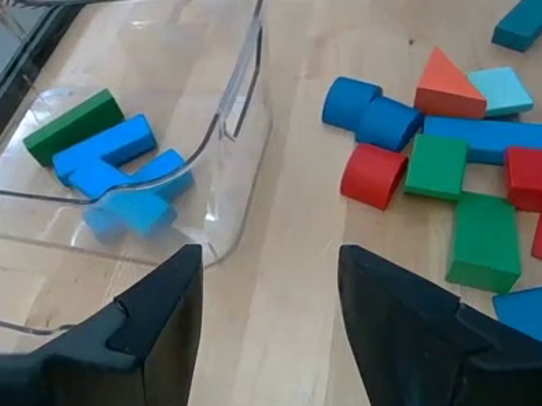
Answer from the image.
- Pick the farther one: pixel [465, 51] or pixel [137, 277].
- Pixel [465, 51].
- How far do you reckon pixel [120, 398] is from pixel [494, 257]?
- 218mm.
- What depth would a depth sensor at the camera report for pixel [120, 398]?
- 51mm.
